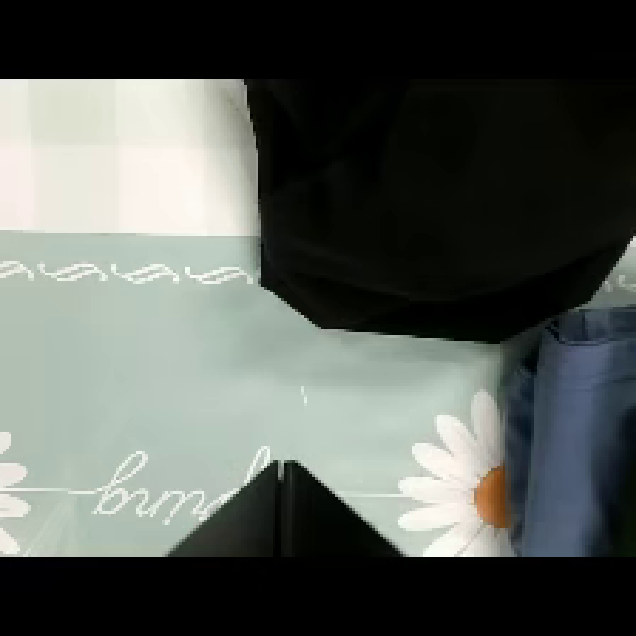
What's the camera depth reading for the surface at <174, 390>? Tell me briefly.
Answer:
34.1 centimeters.
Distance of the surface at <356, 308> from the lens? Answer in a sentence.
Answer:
The camera is 31.4 centimeters from the surface at <356, 308>.
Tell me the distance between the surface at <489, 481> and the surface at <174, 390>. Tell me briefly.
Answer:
Somewhere around 17.8 centimeters.
